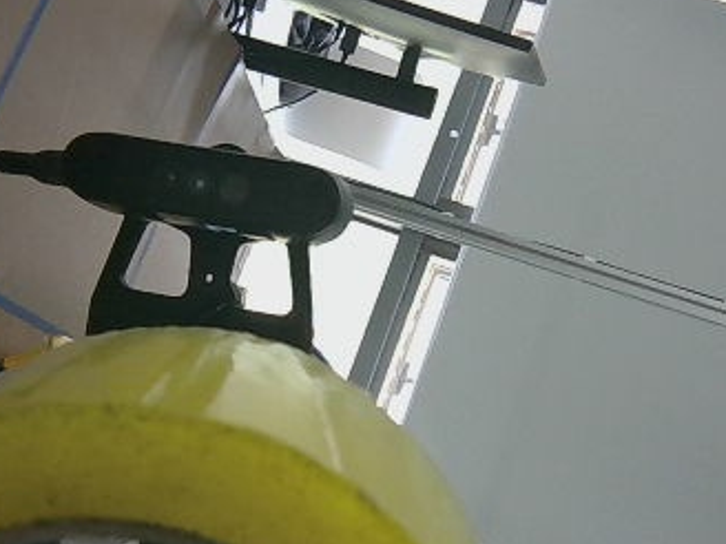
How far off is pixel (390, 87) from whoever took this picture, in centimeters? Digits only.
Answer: 118.9
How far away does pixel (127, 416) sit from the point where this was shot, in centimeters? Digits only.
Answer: 11.3
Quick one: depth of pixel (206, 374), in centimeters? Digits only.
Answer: 12.7
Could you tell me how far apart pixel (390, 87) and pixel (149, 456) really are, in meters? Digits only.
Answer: 1.103
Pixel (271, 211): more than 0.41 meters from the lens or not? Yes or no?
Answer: no
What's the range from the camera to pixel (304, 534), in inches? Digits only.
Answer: 4.4
